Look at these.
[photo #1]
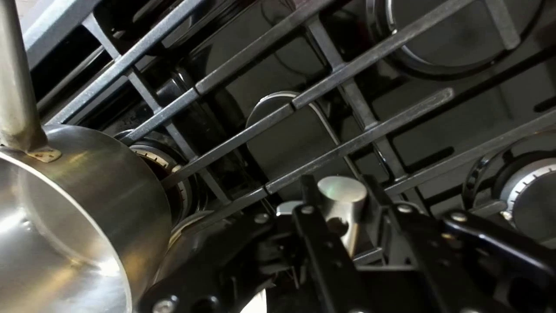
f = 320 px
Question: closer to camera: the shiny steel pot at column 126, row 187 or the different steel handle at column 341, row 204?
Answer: the different steel handle

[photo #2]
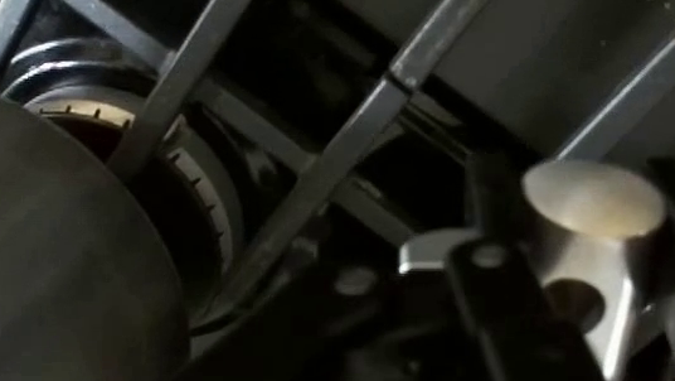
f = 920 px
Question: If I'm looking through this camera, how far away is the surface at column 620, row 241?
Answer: The surface at column 620, row 241 sits about 15.1cm away.

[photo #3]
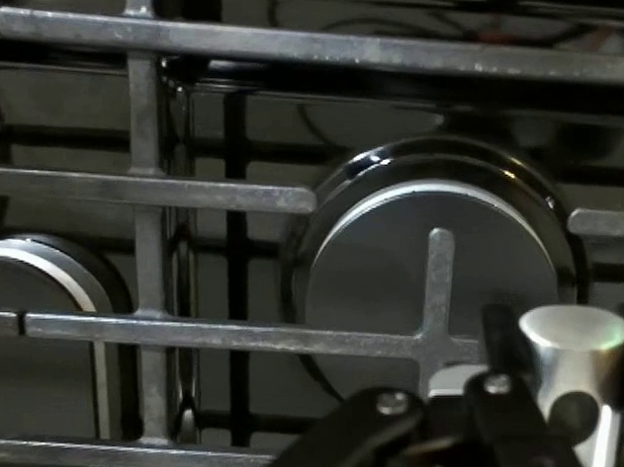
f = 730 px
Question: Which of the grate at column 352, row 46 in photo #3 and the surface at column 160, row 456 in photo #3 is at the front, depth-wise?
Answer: The grate at column 352, row 46 in photo #3, by the look of it.

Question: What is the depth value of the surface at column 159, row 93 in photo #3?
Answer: Estimated at 25.9cm.

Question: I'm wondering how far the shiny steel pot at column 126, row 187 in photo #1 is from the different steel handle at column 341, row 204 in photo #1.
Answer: I get 17.2cm.

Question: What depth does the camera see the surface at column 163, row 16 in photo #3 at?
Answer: 25.7cm.

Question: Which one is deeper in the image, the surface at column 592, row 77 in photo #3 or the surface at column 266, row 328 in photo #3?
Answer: The surface at column 266, row 328 in photo #3 sits farther back.

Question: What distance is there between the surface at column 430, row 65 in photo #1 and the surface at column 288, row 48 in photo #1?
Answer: Close to 11.7cm.

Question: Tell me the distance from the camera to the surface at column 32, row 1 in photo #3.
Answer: Its depth is about 29.6cm.

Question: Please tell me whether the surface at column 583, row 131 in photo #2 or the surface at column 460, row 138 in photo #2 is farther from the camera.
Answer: The surface at column 460, row 138 in photo #2 sits farther back.

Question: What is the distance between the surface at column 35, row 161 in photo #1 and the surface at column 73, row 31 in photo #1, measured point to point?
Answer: The distance is about 12.6cm.

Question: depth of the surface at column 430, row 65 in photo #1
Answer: Estimated at 25.9cm.

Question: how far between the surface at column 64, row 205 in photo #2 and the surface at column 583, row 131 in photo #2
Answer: About 14.4cm, straight-line.

